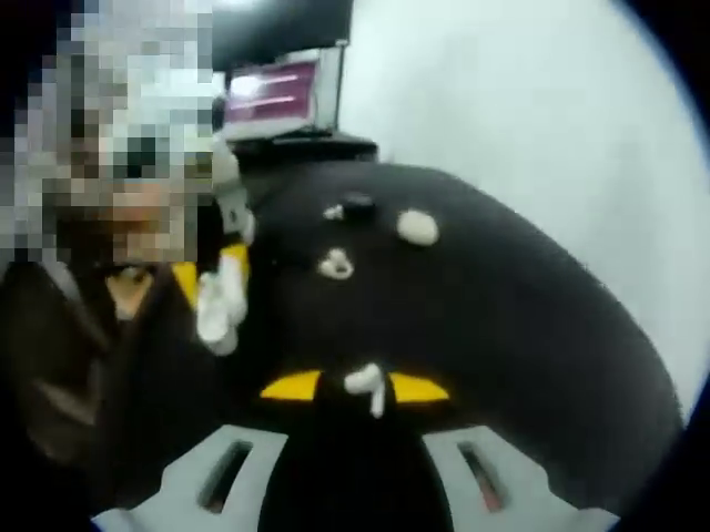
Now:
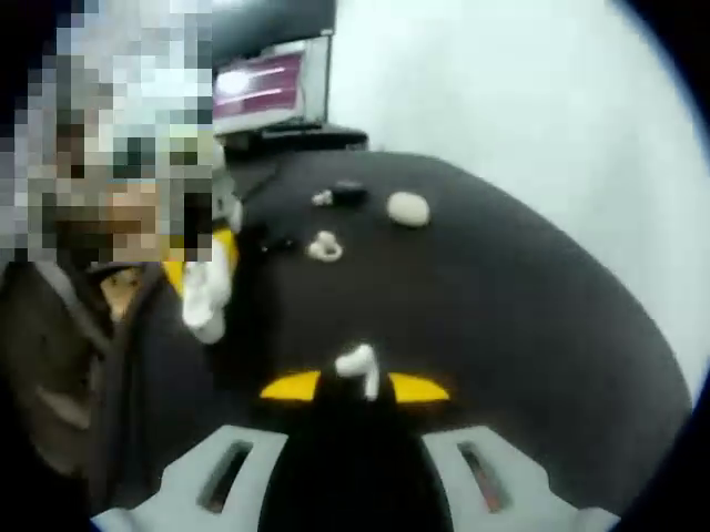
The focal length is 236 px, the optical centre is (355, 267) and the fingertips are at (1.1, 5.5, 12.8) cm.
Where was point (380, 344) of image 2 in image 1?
[386, 359]
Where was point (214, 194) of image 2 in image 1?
[227, 206]
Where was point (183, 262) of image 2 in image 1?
[197, 273]
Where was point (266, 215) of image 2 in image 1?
[278, 227]
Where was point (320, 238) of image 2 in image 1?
[331, 256]
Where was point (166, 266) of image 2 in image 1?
[178, 275]
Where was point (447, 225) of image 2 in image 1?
[455, 245]
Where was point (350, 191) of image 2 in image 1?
[361, 207]
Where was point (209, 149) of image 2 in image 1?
[223, 162]
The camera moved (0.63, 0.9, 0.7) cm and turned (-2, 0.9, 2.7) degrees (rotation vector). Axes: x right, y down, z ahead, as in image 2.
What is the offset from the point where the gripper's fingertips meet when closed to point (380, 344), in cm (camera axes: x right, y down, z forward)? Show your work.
Same point in image 1: (386, 359)
Lens distortion: small
Corrected for the turn = (386, 359) rotated by (2, -0.9, -2.7) degrees = (386, 348)
Disparity in x = 386 − 380 = 6 px, too small to triangulate
Estimated depth ≈ 14.6 cm
Right of the camera ≈ 1.6 cm
Down from the camera ≈ 5.0 cm
Offset = (right, down, depth) − fingertips = (1.6, 5.0, 14.6) − (1.1, 5.5, 12.8) = (0.5, -0.5, 1.8) cm
Is that point where the fingertips would close? no
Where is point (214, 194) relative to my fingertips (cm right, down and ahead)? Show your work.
Same point in image 1: (227, 206)
Lens distortion: too large to triangulate
Estimated depth ≈ 19.4 cm
Right of the camera ≈ -13.8 cm
Down from the camera ≈ -7.1 cm
Offset = (right, down, depth) − fingertips = (-13.8, -7.1, 19.4) − (1.1, 5.5, 12.8) = (-14.9, -12.6, 6.6) cm
Is that point where the fingertips would close? no
